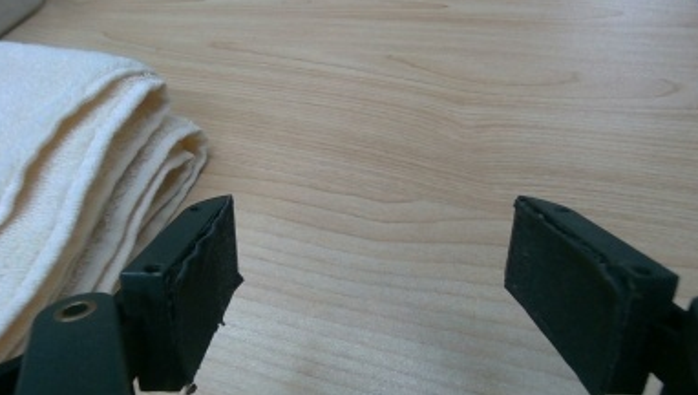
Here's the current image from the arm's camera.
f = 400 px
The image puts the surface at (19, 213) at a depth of 13 cm.
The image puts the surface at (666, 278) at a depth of 6 cm.
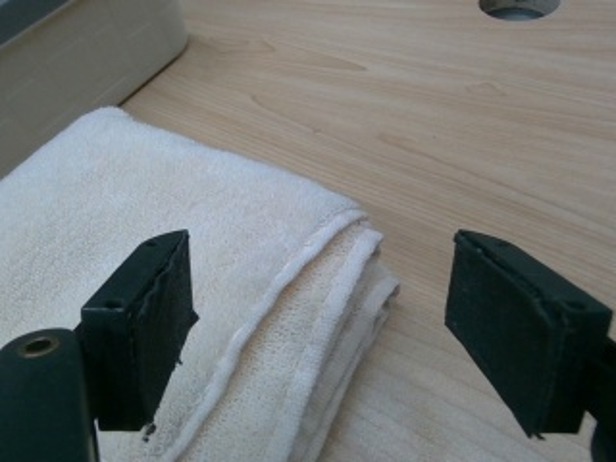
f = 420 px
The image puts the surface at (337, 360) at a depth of 14 cm.
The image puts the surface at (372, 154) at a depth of 22 cm.
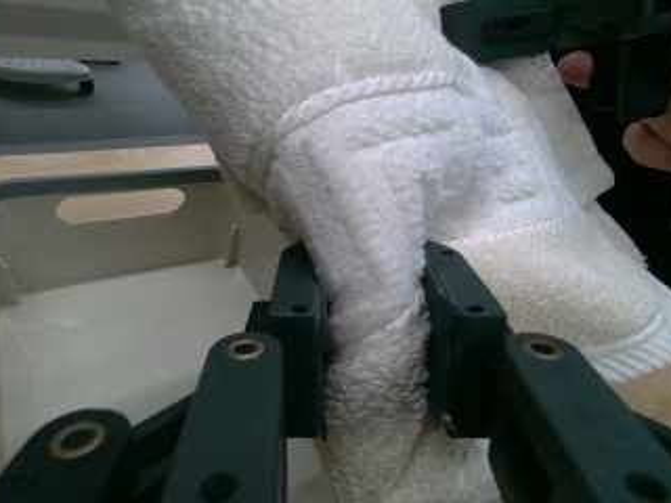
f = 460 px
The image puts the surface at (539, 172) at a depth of 14 cm.
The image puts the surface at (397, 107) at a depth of 10 cm.
